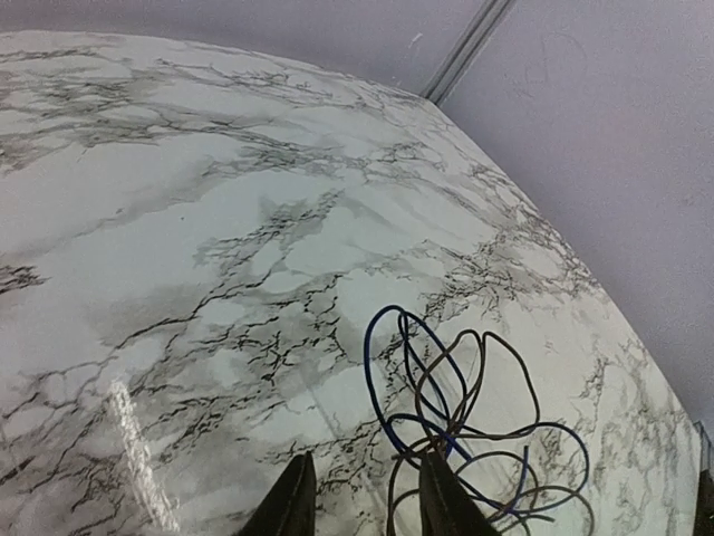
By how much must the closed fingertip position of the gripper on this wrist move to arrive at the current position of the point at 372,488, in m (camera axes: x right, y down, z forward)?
(0.002, 0.033, 0.043)

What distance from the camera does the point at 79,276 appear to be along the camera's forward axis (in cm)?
12.9

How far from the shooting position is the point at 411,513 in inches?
5.30

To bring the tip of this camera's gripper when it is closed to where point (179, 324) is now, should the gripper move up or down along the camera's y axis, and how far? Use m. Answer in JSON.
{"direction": "up", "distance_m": 0.033}

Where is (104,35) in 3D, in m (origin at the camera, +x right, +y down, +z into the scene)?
(-0.262, -0.242, 0.264)

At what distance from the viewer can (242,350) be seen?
0.492ft

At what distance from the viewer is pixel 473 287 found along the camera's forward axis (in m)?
0.27

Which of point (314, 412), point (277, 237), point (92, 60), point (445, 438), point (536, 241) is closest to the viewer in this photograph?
point (314, 412)

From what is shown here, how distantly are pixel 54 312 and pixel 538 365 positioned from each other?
286mm

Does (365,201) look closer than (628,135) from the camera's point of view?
Yes

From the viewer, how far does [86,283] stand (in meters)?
0.13

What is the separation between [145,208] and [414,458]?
0.585 ft

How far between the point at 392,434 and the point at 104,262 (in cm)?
14.9

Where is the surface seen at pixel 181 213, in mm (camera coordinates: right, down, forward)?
(-96, -32, 180)

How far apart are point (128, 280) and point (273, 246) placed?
0.08 meters

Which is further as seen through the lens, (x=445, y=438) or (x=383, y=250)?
(x=383, y=250)

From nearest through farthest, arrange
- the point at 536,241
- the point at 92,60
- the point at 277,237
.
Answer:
the point at 277,237 < the point at 92,60 < the point at 536,241

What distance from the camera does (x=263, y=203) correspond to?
0.22 metres

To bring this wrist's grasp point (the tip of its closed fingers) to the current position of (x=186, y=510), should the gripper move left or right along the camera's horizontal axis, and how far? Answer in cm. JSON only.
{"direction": "left", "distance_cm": 5.9}

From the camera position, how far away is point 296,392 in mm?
149

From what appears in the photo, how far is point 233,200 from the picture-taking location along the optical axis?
0.675ft

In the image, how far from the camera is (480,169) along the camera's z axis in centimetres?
47.8

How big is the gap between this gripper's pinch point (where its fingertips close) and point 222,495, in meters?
0.06

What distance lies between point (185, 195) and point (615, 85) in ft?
1.91

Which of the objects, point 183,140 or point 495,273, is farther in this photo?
point 495,273

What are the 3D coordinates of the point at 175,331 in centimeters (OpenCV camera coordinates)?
(-7.6, 2.3, 13.9)

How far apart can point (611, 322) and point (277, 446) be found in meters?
0.42
